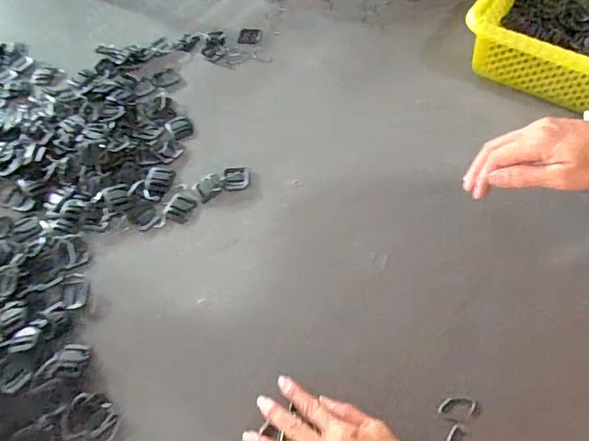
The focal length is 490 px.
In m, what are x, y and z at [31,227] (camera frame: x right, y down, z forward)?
(-0.303, 0.009, 0.561)

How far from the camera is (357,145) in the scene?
0.619 m

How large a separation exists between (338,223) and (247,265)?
0.371 feet

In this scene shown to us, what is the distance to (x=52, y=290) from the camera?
51.6 centimetres

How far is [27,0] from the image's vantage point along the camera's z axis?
0.843m

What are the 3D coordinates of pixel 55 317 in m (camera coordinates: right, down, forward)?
(-0.245, 0.100, 0.498)

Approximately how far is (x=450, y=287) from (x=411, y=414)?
0.141 meters

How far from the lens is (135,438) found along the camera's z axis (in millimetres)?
439

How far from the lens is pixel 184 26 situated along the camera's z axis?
2.407 ft

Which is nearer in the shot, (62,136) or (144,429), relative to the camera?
(144,429)

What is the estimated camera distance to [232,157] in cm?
60.2

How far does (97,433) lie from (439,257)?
1.253 feet

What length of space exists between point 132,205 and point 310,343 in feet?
0.866

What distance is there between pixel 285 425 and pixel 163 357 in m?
0.140

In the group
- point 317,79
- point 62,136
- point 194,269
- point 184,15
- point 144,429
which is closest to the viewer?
point 144,429

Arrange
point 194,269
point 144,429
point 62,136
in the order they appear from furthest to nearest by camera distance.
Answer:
point 62,136 > point 194,269 > point 144,429

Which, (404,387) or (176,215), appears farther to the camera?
(176,215)

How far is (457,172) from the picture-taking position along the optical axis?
0.589 metres

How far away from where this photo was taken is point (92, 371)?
47.0 centimetres

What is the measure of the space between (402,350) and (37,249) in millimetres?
411

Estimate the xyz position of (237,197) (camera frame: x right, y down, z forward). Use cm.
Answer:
(-6.8, -2.7, 57.4)

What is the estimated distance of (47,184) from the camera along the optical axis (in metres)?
0.589

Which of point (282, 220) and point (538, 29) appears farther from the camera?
point (538, 29)
